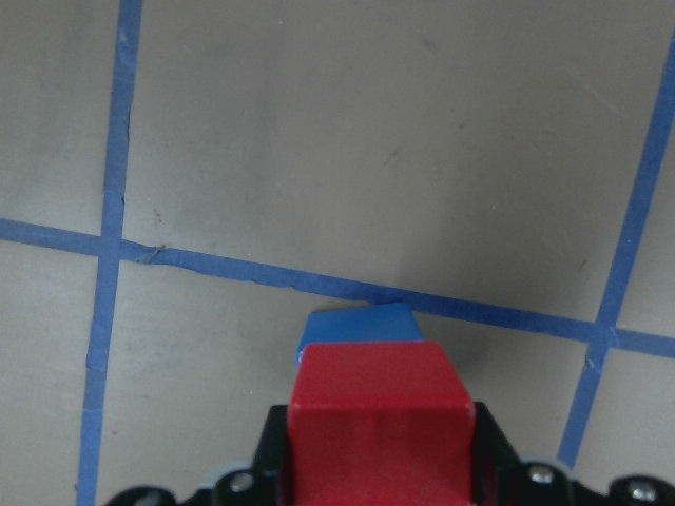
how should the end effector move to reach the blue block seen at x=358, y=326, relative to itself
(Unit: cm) Left by 0 centimeters, up by 2 centimeters, forward by 5 centimeters.
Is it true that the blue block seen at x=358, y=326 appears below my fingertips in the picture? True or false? False.
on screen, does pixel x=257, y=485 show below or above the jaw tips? Below.
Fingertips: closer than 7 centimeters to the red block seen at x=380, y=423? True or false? True.
